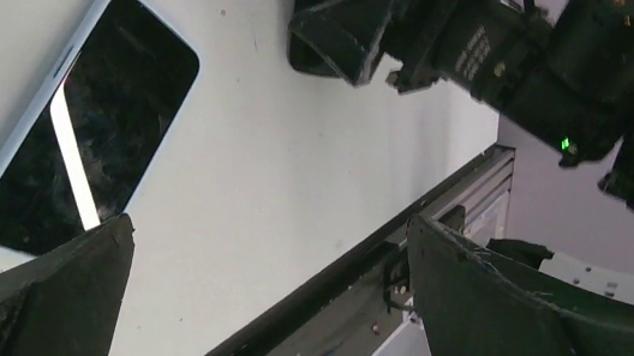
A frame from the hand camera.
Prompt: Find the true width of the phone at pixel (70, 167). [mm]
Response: 72mm.

